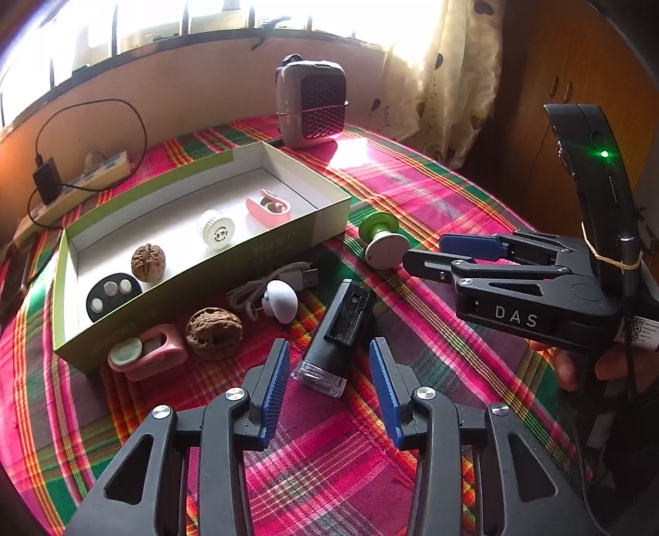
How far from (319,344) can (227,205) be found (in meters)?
0.170

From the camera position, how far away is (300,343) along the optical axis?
14.5cm

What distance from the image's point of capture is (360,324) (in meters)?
0.135

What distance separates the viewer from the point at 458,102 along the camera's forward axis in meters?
0.544

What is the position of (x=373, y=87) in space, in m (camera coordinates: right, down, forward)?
(0.128, -0.560, 0.575)

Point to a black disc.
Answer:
(109, 295)

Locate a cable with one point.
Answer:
(310, 278)

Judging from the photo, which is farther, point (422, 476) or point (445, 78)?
point (445, 78)

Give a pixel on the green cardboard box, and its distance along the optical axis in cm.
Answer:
(288,243), 17.4 cm

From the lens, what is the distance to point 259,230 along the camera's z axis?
0.203 meters

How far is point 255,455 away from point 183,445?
5.3cm

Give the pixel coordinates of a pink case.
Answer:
[144,351]

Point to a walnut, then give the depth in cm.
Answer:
(148, 262), 14.4 cm

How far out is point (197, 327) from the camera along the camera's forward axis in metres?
0.115

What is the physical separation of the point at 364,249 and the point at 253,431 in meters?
0.164

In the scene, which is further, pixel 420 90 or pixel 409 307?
pixel 420 90

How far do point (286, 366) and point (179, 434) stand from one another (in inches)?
2.31

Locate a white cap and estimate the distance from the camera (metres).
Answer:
[216, 229], 0.170 metres

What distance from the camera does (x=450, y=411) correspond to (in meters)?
0.066

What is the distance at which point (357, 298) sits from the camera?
0.478ft

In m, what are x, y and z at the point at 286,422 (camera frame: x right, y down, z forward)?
(-0.022, 0.073, 0.115)

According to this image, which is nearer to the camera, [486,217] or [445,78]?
[486,217]

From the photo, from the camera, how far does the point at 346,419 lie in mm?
119
